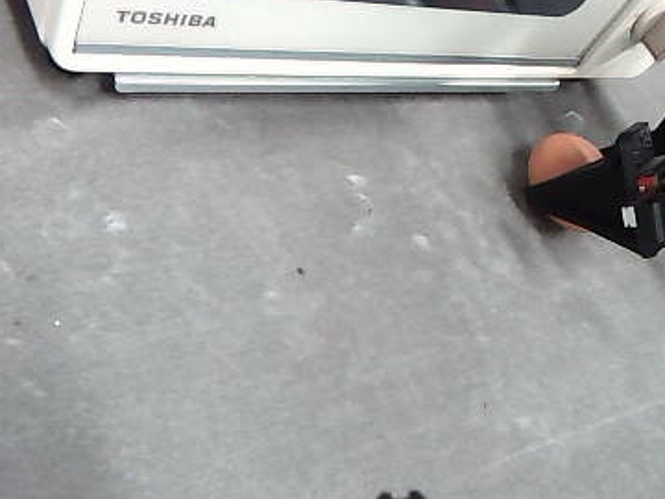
Need depth of the surface at x=536, y=379 from the camera. Tell me briefly.

The surface at x=536, y=379 sits about 399 mm away.

The surface at x=614, y=15 or the surface at x=52, y=235, which one's closer? Tell me briefly.

The surface at x=52, y=235 is nearer.

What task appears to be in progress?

Grasping or placing a rounded object.

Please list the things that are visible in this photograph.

A light-coloured appliance, a rounded orange-brown object, black gripper parts and a grey surface are visible.

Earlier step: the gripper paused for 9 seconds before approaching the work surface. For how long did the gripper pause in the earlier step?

9 seconds.

Compute the depth of the point at x=558, y=158 in camera coordinates. Tell me briefly.

Roughly 453 mm.

Please tell me whether the surface at x=508, y=468 or the surface at x=527, y=320 is farther from the camera. Tell me briefly.

My answer is the surface at x=527, y=320.

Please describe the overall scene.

A worn grey surface with pale marks and a few dark specks fills most of the view. A cream-coloured appliance bearing a brand name stands along the top edge. At the right, a black gripper is positioned at a rounded orange-brown object.

